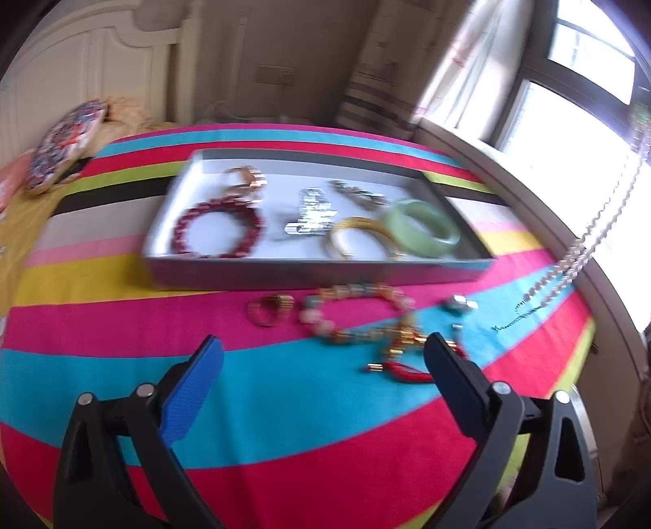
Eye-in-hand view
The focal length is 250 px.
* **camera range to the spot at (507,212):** 40.9 cm
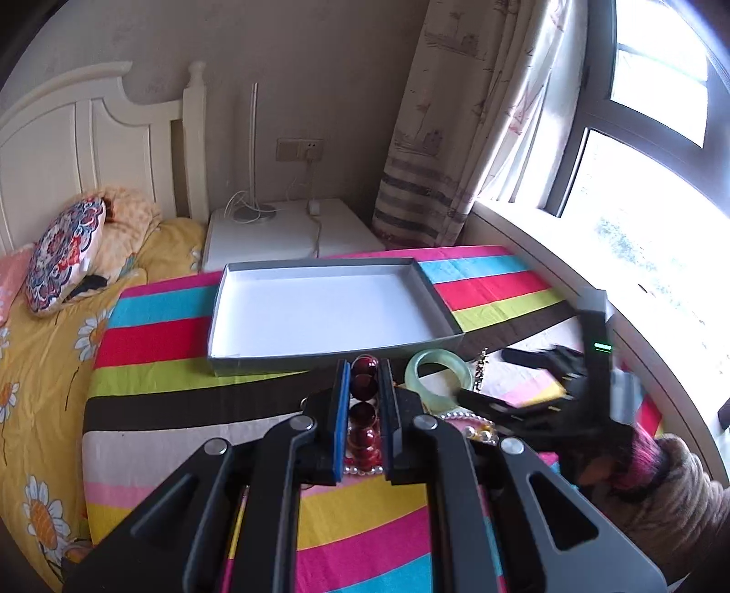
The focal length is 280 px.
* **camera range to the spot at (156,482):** 16.4 cm
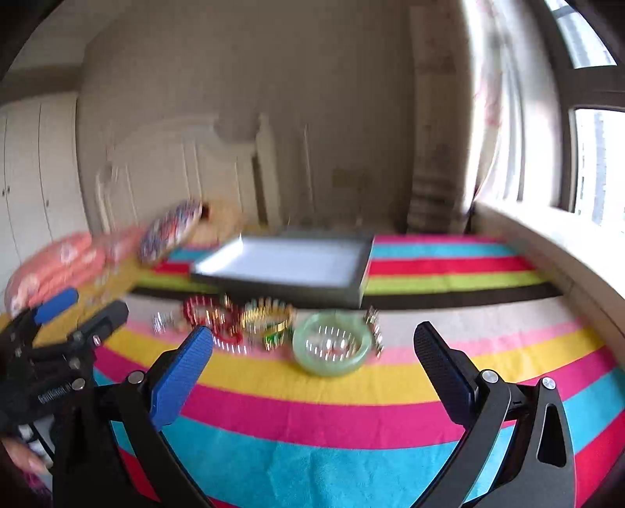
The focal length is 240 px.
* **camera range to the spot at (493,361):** 17.9 cm
